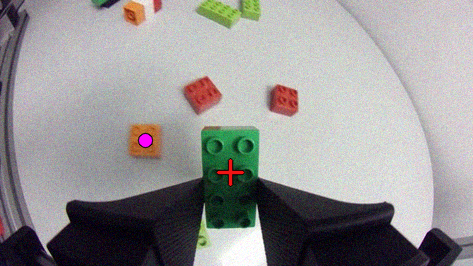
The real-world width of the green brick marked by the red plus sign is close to 3 centimetres.
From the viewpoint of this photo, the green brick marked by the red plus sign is 10 centimetres away.
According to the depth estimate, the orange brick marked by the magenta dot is 17 centimetres from the camera.
